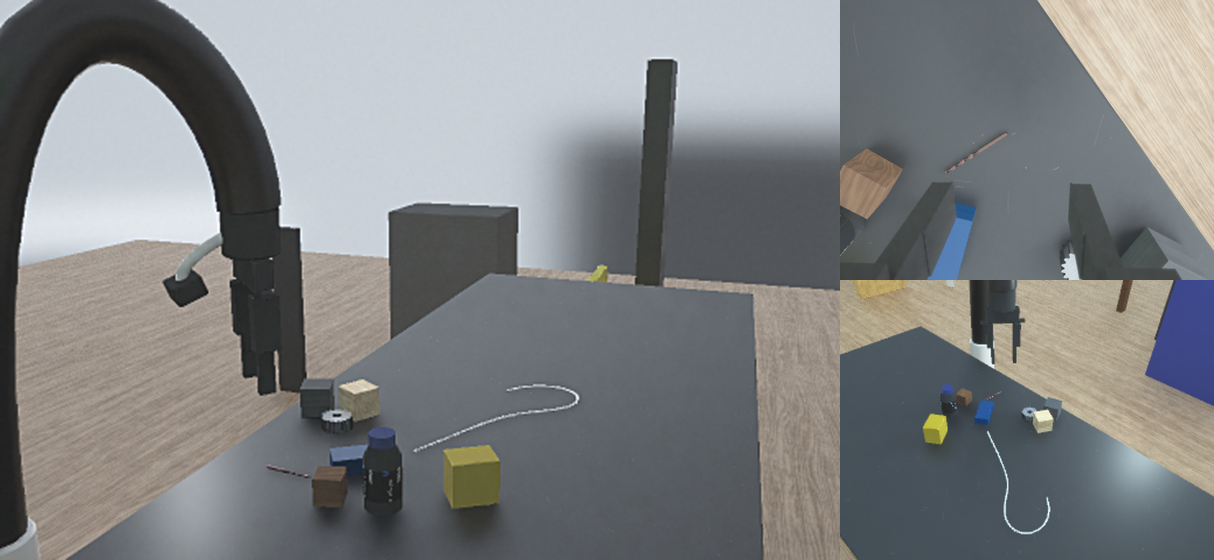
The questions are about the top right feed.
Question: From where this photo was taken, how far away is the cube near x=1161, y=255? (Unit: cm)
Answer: 23.8 cm

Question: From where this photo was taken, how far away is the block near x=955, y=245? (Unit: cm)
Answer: 25.0 cm

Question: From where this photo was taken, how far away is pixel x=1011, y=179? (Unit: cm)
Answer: 25.3 cm

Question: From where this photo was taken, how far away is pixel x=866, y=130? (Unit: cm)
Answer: 23.7 cm

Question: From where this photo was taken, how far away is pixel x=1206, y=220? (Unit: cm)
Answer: 111.7 cm

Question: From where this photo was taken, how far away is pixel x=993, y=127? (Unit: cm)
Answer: 23.7 cm

